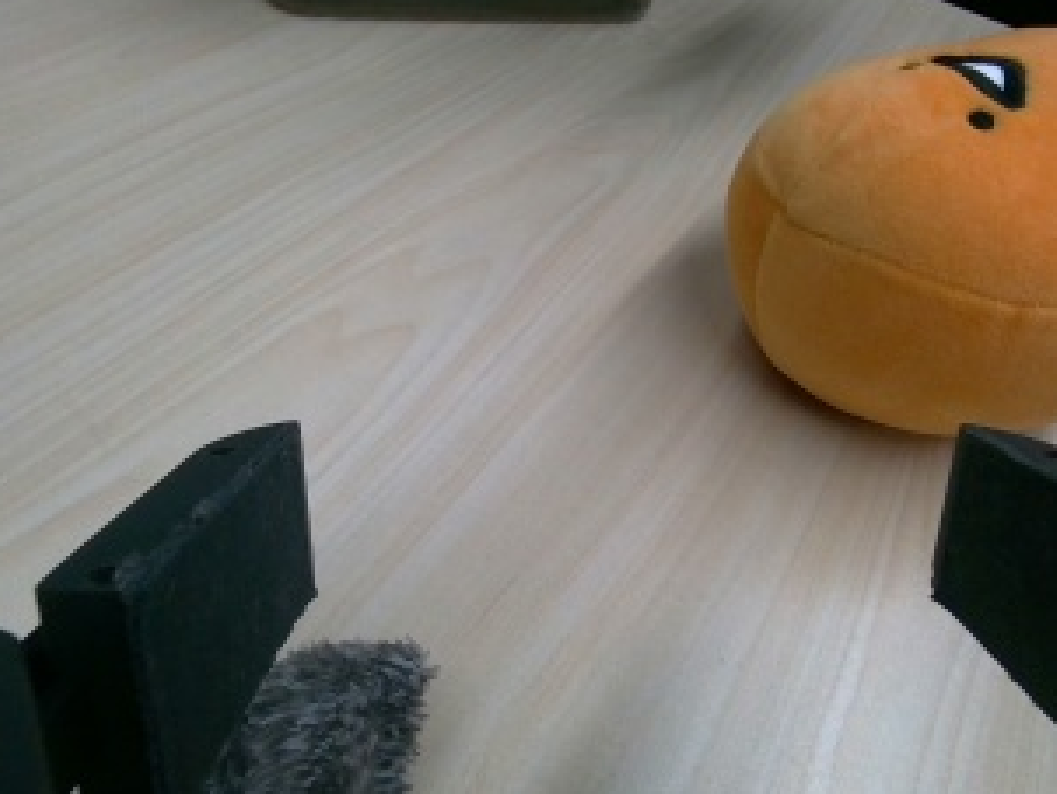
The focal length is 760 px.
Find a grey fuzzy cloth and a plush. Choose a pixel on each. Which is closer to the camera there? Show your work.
Grey fuzzy cloth: at (323, 750), depth ≈ 13.0 cm
Plush: at (1013, 239), depth ≈ 16.5 cm
Compare the depths: 13.0 < 16.5
Closer: grey fuzzy cloth
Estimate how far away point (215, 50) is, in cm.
31.7
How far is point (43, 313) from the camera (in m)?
0.217
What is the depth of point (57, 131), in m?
0.269
